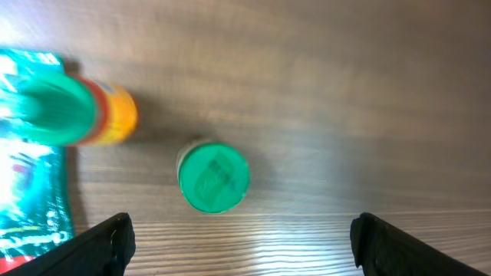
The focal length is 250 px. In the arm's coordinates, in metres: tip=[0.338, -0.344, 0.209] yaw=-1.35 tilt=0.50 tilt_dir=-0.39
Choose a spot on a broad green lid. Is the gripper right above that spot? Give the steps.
Broad green lid: pixel (213, 175)
Spot straight below the gripper: (200, 169)
Offset right in the image ≈ 0.012 m
Offset up in the image ≈ -0.006 m
Image right, in the arm's axes = (cos(yaw), sin(yaw)) = (cos(-1.35), sin(-1.35)) = (0.219, -0.976)
Image up, in the arm's axes = (-sin(yaw), cos(yaw)) = (0.976, 0.219)
Move = offset right · image right + offset up · image up = 0.012 · (0.219, -0.976) + (-0.006) · (0.976, 0.219) = (-0.003, -0.013) m
Goal = tip + move = (0.338, -0.344) + (-0.003, -0.013) = (0.335, -0.357) m
Distance to move = √((-0.003)² + (-0.013)²) = 0.013 m
Lined up (within 0.02 m)? 0.013 < 0.02, so yes
